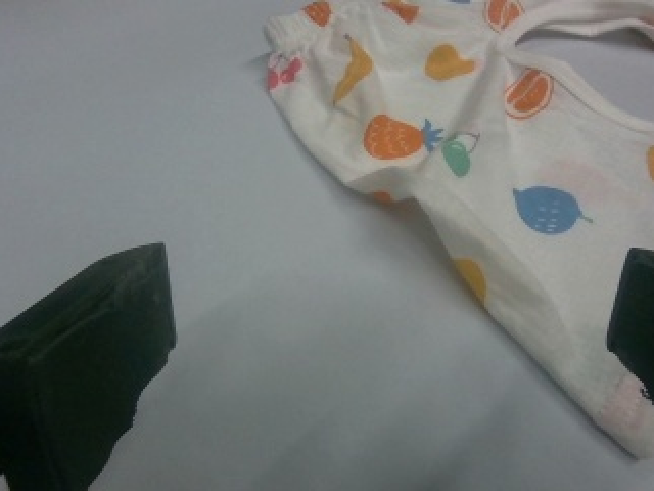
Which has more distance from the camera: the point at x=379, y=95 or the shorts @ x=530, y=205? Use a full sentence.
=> Between the shorts @ x=530, y=205 and the point at x=379, y=95, the greater distance from the camera belongs to the point at x=379, y=95.
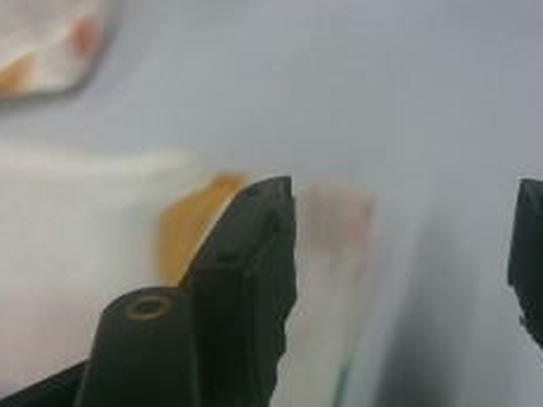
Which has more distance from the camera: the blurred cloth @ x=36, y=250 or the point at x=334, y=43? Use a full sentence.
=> Between the point at x=334, y=43 and the blurred cloth @ x=36, y=250, the greater distance from the camera belongs to the point at x=334, y=43.
